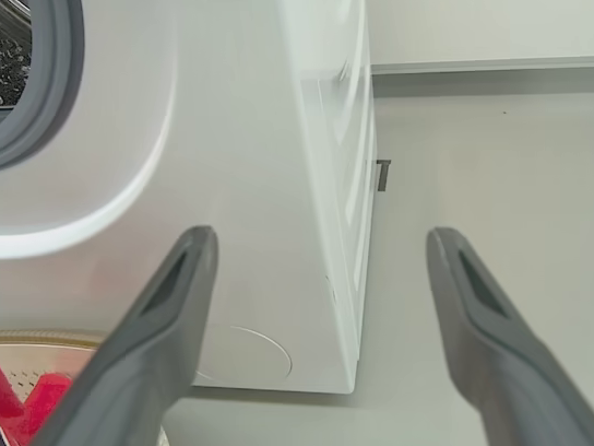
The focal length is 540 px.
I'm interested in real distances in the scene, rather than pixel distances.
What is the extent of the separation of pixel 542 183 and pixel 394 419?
1.258 ft

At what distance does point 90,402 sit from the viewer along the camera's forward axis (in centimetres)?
6.6

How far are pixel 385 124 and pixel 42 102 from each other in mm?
605

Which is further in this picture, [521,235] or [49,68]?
[521,235]

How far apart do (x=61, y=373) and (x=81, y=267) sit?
11.2cm

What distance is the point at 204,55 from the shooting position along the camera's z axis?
0.27 meters

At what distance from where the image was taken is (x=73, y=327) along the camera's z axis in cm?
46.5

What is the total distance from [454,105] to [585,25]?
21.4cm

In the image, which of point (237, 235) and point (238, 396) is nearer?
point (237, 235)

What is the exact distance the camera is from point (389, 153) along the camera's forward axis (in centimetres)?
78.4

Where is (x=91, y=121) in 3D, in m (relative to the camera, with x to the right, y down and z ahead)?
(-0.129, -0.063, 0.332)

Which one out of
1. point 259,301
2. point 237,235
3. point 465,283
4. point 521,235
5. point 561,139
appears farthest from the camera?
point 561,139

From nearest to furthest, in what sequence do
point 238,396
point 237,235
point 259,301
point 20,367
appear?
point 237,235, point 259,301, point 20,367, point 238,396

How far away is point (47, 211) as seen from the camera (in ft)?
1.28

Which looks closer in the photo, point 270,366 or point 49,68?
point 49,68

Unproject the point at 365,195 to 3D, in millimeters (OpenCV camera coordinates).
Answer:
(73, -30, 578)

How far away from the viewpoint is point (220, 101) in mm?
288

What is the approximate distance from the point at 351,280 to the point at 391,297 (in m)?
0.15

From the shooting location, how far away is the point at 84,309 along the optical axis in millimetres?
443

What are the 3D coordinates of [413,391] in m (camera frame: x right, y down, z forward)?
(0.106, 0.155, 0.503)

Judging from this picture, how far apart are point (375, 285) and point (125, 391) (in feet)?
1.80

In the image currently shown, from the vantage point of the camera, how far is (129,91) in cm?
31.1

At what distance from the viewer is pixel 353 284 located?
472 millimetres
